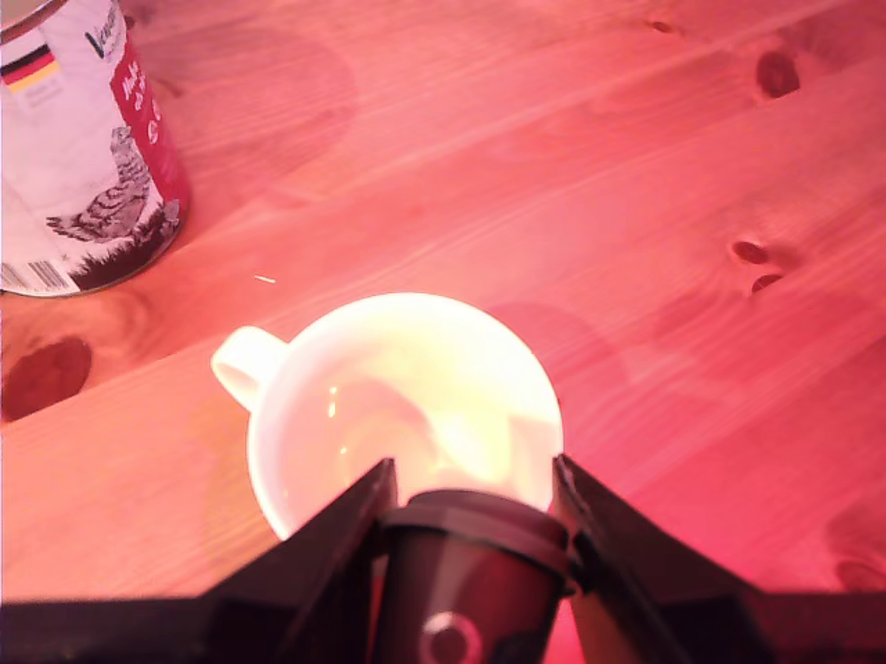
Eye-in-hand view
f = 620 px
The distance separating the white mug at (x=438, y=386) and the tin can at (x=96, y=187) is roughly 5.6 in.
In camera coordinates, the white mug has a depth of 7.8 in.
